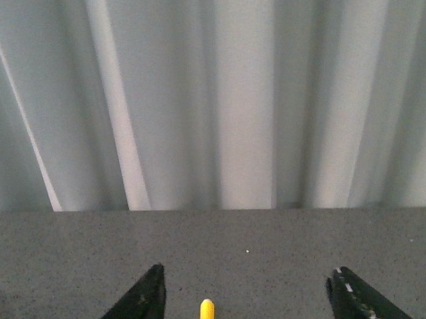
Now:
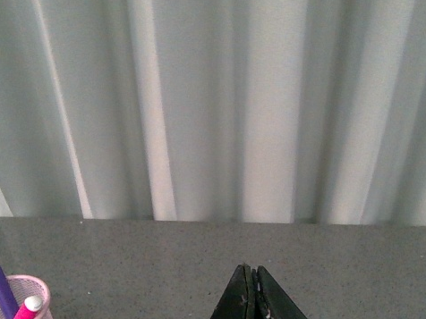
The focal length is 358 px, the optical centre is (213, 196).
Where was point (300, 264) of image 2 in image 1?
[280, 253]
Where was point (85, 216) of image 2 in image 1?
[54, 209]
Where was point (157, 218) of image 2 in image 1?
[130, 208]
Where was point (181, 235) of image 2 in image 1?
[154, 226]
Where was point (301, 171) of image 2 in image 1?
[281, 153]
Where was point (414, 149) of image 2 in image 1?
[403, 125]
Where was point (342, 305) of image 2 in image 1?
[323, 297]
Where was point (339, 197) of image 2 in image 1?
[324, 180]
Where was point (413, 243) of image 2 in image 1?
[402, 226]
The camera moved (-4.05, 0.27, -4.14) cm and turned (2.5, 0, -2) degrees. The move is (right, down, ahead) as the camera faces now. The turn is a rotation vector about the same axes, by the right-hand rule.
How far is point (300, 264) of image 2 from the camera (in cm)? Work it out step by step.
Same point in image 1: (280, 253)
Lens distortion: small
With the camera's turn undone = (280, 253) rotated by (-2.5, 0, 2) degrees = (278, 271)
Disparity in x = 278 - 300 = -22 px
Pixels from centre = 278 - 213 = 65 px
Depth = (focal length · move right - pixels from centre · move ahead) / disparity = (358 · (-4.05) - 65 · (-4.14)) / (-22) = (-1449.9 - (-269.1)) / (-22) = -1180.8 / (-22) = 53.7 cm
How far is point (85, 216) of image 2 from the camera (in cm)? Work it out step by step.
Same point in image 1: (54, 209)
Lens distortion: small
With the camera's turn undone = (54, 209) rotated by (-2.5, 0, 2) degrees = (53, 219)
Disparity in x = 53 - 85 = -32 px
Pixels from centre = 53 - 213 = -160 px
Depth = (focal length · move right - pixels from centre · move ahead) / disparity = (358 · (-4.05) - (-160) · (-4.14)) / (-32) = (-1449.9 - 662.4) / (-32) = -2112.3 / (-32) = 66.0 cm
